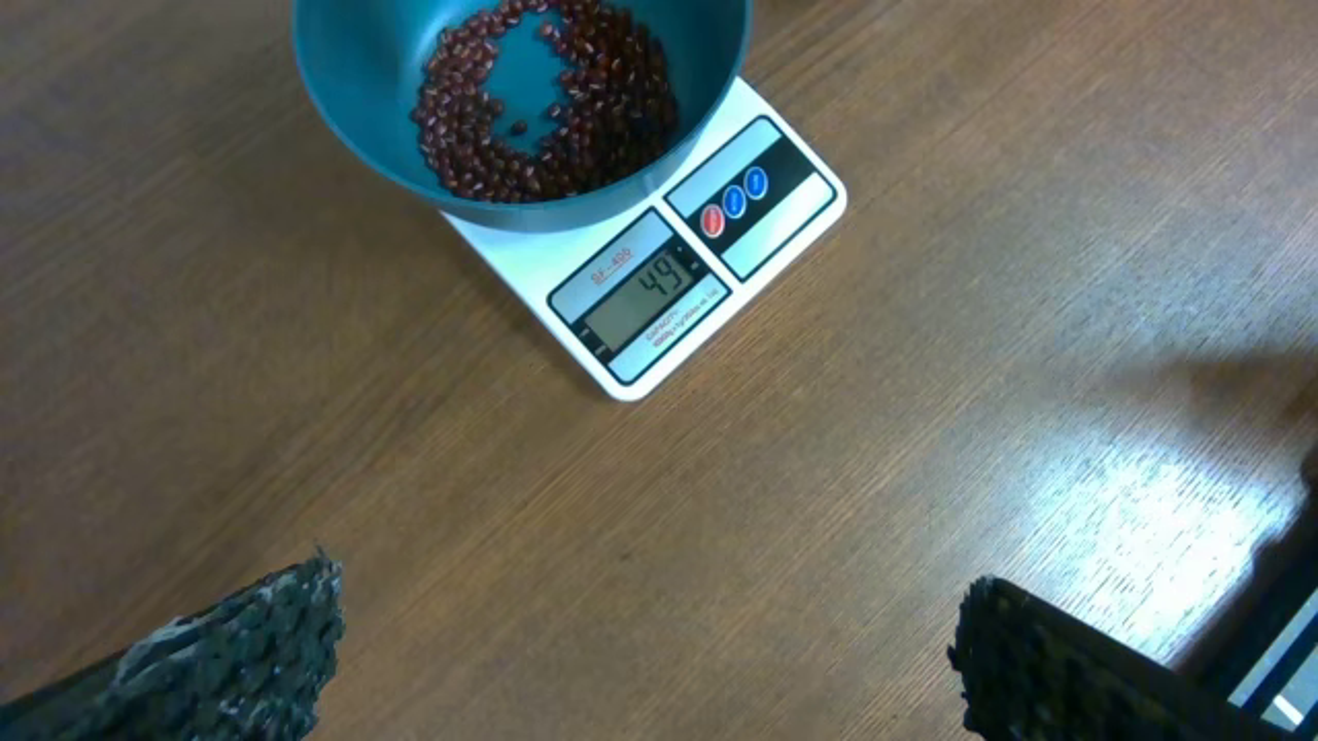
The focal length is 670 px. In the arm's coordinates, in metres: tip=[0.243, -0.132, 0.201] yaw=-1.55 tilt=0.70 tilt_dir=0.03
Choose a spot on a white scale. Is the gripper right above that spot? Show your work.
White scale: at (633, 285)
Going straight down, the gripper lands at: (660, 560)
Error right in the picture ≈ -0.013 m
Error up in the picture ≈ 0.123 m
Picture right, in the arm's axes = (cos(yaw), sin(yaw)) = (cos(-1.55), sin(-1.55)) = (0.021, -1.000)
Picture up, in the arm's axes = (-sin(yaw), cos(yaw)) = (1.000, 0.021)
Move = error right × picture right + error up × picture up = -0.013 × (0.021, -1.000) + 0.123 × (1.000, 0.021) = (0.123, 0.016) m
Target = tip + move = (0.243, -0.132) + (0.123, 0.016) = (0.366, -0.116) m
Distance to move = √(0.123² + 0.016²) = 0.124 m
Lined up (within 0.02 m)? 0.124 ≥ 0.02, so no
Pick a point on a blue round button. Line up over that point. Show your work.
Blue round button: at (756, 178)
Going straight down, the gripper lands at: (660, 560)
Error right in the picture ≈ 0.045 m
Error up in the picture ≈ 0.178 m
Picture right, in the arm's axes = (cos(yaw), sin(yaw)) = (cos(-1.55), sin(-1.55)) = (0.021, -1.000)
Picture up, in the arm's axes = (-sin(yaw), cos(yaw)) = (1.000, 0.021)
Move = error right × picture right + error up × picture up = 0.045 × (0.021, -1.000) + 0.178 × (1.000, 0.021) = (0.179, -0.041) m
Target = tip + move = (0.243, -0.132) + (0.179, -0.041) = (0.422, -0.173) m
Distance to move = √(0.179² + (-0.041)²) = 0.184 m
Lined up already (within 0.02 m)? 0.184 ≥ 0.02, so no
